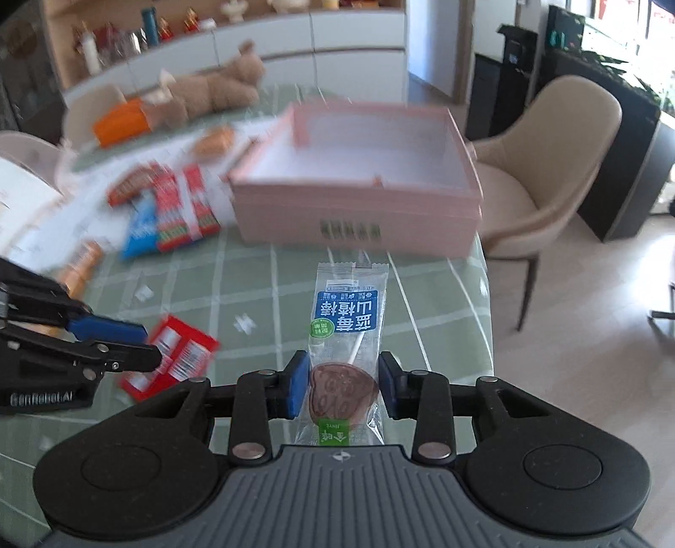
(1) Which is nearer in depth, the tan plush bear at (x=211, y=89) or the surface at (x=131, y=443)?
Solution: the surface at (x=131, y=443)
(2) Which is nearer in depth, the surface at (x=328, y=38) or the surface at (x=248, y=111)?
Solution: the surface at (x=248, y=111)
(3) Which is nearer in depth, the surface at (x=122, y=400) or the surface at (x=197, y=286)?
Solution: the surface at (x=122, y=400)
